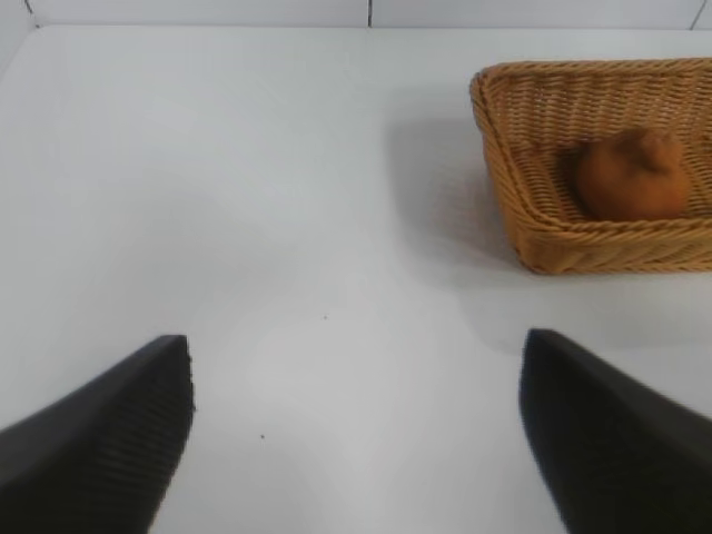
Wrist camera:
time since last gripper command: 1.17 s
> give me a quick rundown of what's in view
A wicker basket sits at the upper right of a tabletop, cut off by the edge of the photo. It holds one rounded brownish-orange item. The rest of the surface is mostly empty.
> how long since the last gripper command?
1.17 s
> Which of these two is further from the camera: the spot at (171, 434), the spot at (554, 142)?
The spot at (554, 142).
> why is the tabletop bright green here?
The tabletop isn't green, it's white.
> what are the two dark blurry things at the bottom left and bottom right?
the gripper's fingers
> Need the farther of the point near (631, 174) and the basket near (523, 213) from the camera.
The point near (631, 174).
